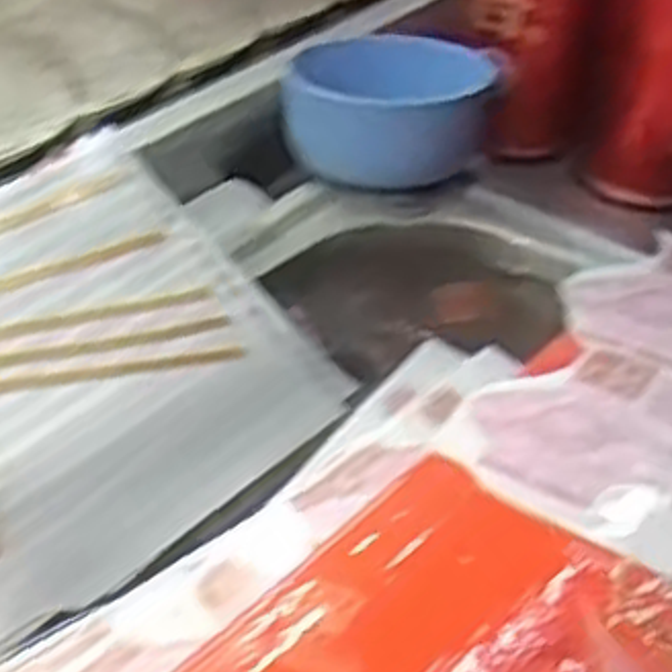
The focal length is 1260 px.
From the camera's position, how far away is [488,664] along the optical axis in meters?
0.43

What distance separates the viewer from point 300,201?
64.7 cm

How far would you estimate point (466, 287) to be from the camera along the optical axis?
2.145ft

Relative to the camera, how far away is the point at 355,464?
0.55 meters

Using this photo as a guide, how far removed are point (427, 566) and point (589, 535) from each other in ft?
0.22

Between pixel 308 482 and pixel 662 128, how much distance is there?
0.28 meters

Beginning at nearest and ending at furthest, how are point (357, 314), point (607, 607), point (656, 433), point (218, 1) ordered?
point (607, 607) → point (656, 433) → point (357, 314) → point (218, 1)

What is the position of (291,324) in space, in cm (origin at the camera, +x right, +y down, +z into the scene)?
(-2.1, -0.5, 61.3)

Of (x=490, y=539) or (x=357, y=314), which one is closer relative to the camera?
(x=490, y=539)

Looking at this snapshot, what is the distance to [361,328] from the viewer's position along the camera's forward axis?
62.0 centimetres

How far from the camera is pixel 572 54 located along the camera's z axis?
0.67 metres

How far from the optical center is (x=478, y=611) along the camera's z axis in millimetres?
453

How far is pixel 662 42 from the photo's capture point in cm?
65.0

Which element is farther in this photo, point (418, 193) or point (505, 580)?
point (418, 193)

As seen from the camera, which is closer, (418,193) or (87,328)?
(87,328)

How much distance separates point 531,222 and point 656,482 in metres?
0.21

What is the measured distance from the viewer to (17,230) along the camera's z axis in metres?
0.56

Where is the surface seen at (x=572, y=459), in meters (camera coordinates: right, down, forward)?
(0.097, 0.051, 0.522)

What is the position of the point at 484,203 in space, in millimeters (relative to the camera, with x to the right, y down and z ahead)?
(79, -70, 686)

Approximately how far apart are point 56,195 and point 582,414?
0.26 m

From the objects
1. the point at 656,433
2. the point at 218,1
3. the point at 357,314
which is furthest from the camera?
the point at 218,1

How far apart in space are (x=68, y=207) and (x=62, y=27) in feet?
0.61

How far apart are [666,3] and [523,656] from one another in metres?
0.35
